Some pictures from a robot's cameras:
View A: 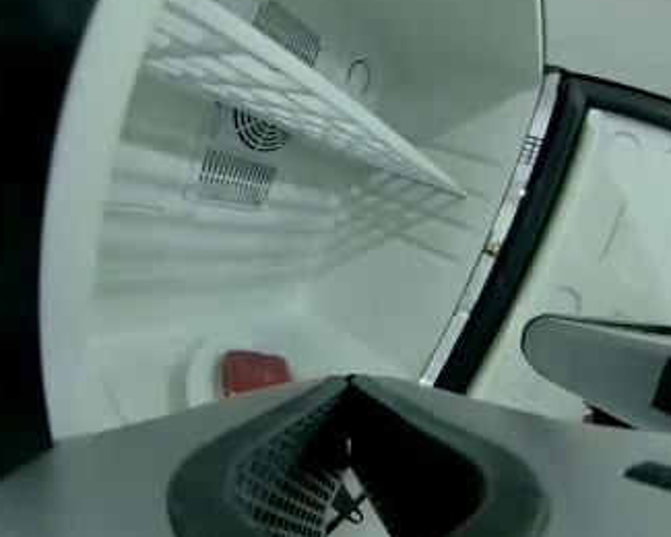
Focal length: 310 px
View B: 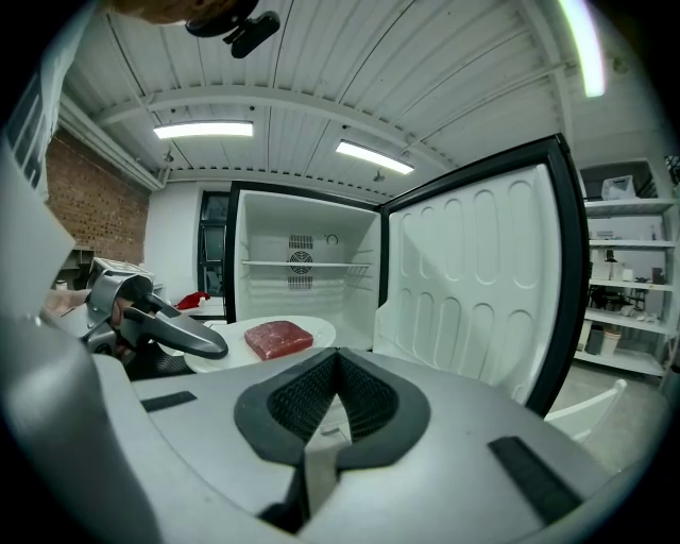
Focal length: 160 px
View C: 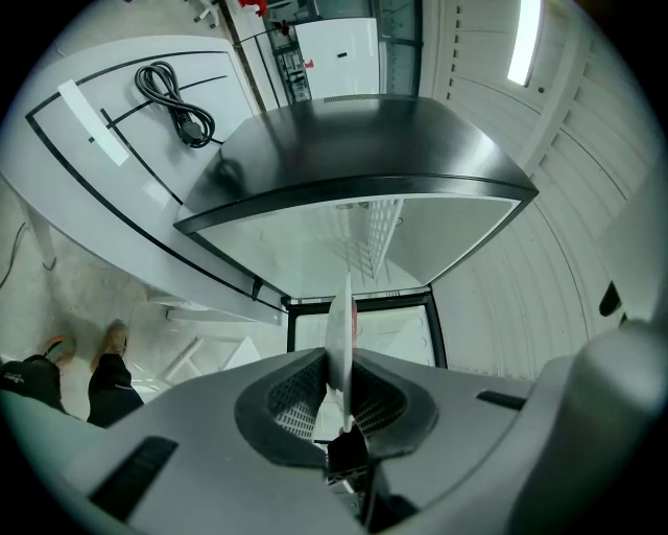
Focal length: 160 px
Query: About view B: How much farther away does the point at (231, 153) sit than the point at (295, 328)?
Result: 1909 mm
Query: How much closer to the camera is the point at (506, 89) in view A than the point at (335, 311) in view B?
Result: 350 mm
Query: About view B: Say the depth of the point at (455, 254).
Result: 251 mm
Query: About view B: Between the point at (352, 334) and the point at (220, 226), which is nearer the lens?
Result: the point at (352, 334)
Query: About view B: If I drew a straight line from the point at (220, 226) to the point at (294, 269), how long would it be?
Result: 3314 mm
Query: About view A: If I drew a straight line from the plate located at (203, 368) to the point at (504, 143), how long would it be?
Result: 405 mm
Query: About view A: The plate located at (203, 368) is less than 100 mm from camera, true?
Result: nope
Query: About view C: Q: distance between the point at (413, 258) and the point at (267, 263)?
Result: 427 mm
